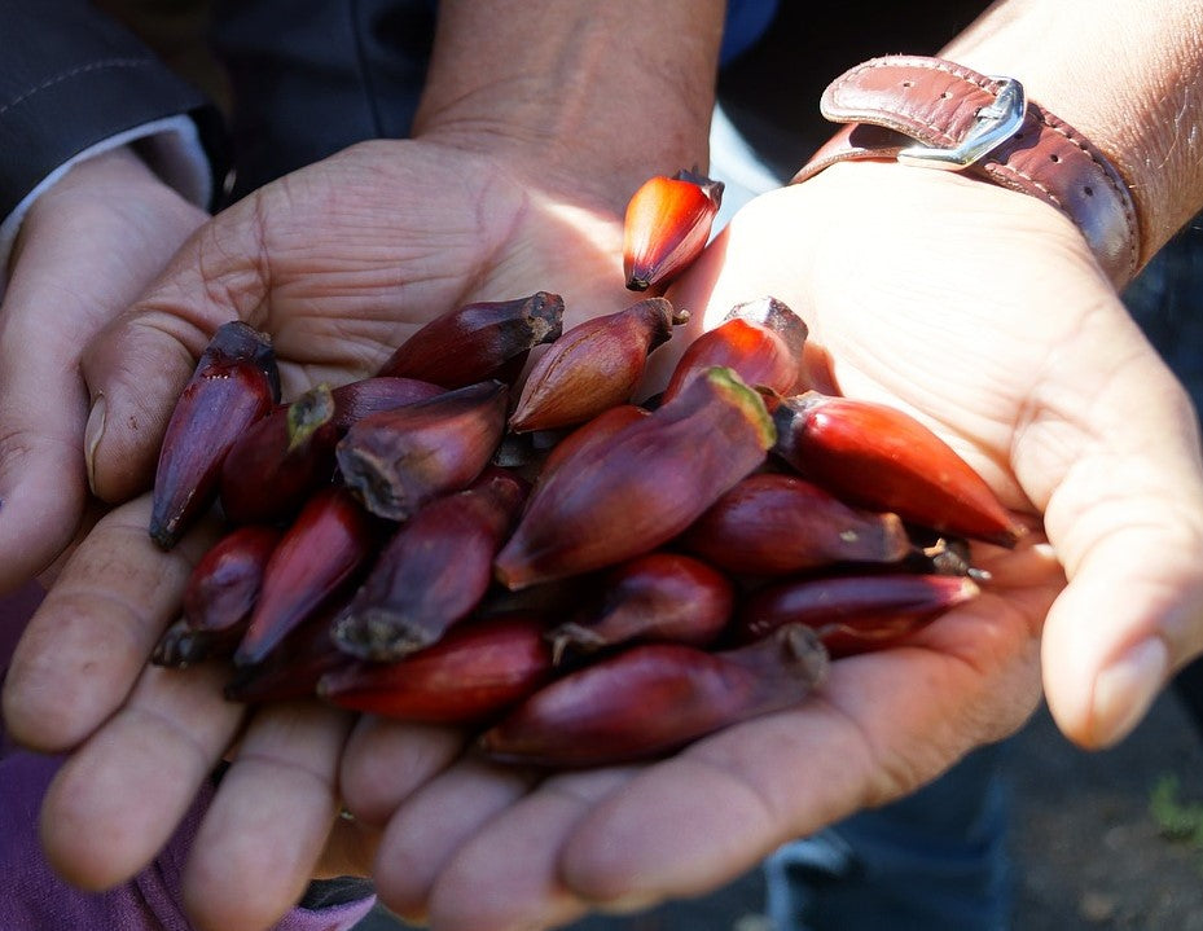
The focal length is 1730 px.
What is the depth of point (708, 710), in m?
0.261
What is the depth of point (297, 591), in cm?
27.8
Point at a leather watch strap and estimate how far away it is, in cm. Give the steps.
Position in the image: (1013, 162)
Opposite edges: (837, 79), (1135, 211)
Apparent size = √((1135 − 837)² + (211 − 79)²) = 326 px
Actual size ≈ 6.0 cm
Distance from the camera = focal length × actual size / apparent size = 1730 × 6.0 / 326 = 31.8 cm
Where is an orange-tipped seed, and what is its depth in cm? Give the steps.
Position in the image: (667, 227)
Opposite edges: (629, 288), (699, 175)
Apparent size = √((699 − 629)² + (288 − 175)²) = 133 px
Actual size ≈ 2.7 cm
Distance from the camera = focal length × actual size / apparent size = 1730 × 2.7 / 133 = 35.1 cm
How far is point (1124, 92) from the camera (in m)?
0.327
